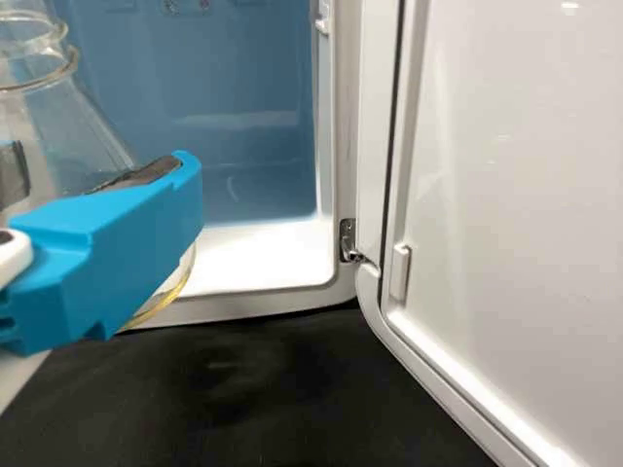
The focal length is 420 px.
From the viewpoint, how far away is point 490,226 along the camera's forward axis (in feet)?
0.60

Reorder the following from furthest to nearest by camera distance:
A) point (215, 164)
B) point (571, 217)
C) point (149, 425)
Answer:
point (215, 164)
point (149, 425)
point (571, 217)

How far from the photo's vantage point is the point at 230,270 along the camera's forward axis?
1.046 ft

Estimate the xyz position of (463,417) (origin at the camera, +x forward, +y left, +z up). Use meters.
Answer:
(0.231, -0.084, -0.099)

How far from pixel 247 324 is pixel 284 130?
0.23 meters

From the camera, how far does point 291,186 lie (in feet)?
1.41

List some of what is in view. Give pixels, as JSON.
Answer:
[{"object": "flask", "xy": [58, 117]}]

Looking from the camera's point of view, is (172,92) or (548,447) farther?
(172,92)

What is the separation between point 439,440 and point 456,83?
0.607 ft

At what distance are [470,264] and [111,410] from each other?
22.3 centimetres

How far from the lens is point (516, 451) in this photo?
0.20m

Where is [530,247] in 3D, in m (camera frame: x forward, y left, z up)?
(0.167, -0.087, -0.005)

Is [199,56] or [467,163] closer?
[467,163]

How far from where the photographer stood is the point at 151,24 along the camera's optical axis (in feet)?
1.27

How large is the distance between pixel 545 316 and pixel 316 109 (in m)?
0.21

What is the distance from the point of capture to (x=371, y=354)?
0.28m

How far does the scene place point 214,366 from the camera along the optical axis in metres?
0.28

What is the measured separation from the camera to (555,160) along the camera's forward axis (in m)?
0.15
